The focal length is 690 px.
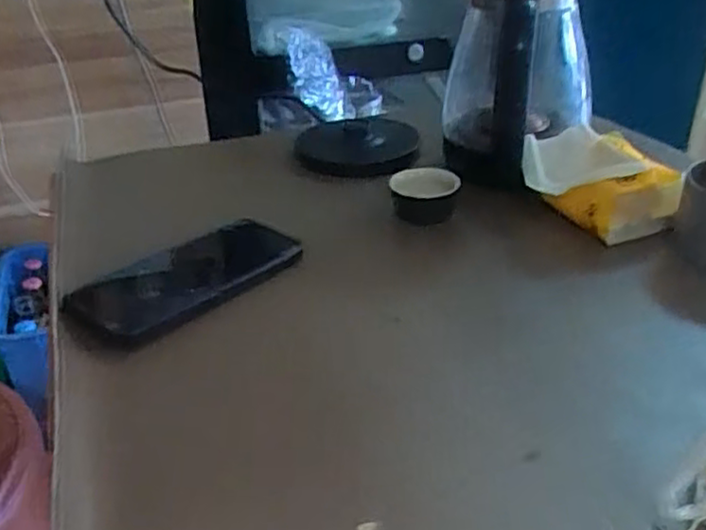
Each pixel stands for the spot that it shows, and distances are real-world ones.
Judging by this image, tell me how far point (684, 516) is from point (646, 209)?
0.292 m

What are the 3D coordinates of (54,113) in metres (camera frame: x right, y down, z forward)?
(-0.453, -0.231, 1.055)

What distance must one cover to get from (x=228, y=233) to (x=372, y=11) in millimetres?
940

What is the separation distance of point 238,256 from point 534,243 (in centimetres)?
22.8

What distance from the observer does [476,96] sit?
2.396 ft

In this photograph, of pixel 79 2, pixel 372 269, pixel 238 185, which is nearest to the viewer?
pixel 372 269

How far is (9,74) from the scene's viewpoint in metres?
1.019

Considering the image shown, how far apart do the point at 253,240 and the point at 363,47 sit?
94.8cm

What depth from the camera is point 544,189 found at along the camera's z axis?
56.6 centimetres

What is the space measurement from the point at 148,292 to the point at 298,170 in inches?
9.73

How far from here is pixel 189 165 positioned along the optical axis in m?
0.695

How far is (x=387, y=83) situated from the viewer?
4.587ft

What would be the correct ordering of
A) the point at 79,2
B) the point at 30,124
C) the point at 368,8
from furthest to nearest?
the point at 368,8, the point at 30,124, the point at 79,2

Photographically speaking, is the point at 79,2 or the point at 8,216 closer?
the point at 79,2

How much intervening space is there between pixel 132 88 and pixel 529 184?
72.7cm

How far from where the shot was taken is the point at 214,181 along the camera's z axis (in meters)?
0.697

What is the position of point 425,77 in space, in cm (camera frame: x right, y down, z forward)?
(14.6, -37.9, 140.2)

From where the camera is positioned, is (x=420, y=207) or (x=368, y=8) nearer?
(x=420, y=207)

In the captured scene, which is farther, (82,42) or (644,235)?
(82,42)

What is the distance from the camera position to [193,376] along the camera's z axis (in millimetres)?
449

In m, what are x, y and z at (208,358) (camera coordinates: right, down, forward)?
(-0.095, 0.061, 0.457)

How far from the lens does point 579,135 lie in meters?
0.602

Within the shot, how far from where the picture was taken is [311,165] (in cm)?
69.6
